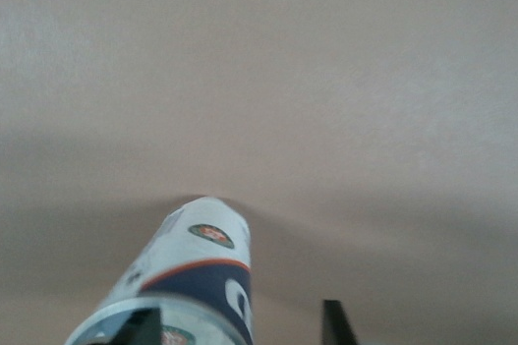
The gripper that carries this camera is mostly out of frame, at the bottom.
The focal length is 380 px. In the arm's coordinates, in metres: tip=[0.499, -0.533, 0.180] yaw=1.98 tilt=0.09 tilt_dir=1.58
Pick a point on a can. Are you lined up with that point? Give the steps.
Can: at (194, 311)
Going straight down, the gripper lands at: (241, 330)
Gap right in the image ≈ -0.018 m
Gap up in the image ≈ 0.017 m
Image right, in the arm's axes = (cos(yaw), sin(yaw)) = (cos(1.98), sin(1.98)) = (-0.398, 0.917)
Image up, in the arm's axes = (-sin(yaw), cos(yaw)) = (-0.917, -0.398)
Move = gap right * image right + gap up * image up = -0.018 * (-0.398, 0.917) + 0.017 * (-0.917, -0.398) = (-0.008, -0.023) m
New position = tip + move = (0.499, -0.533) + (-0.008, -0.023) = (0.491, -0.556) m
Length of the move = sqrt((-0.008)^2 + (-0.023)^2) = 0.024 m
Lined up (within 0.02 m)? 0.024 >= 0.02, so no
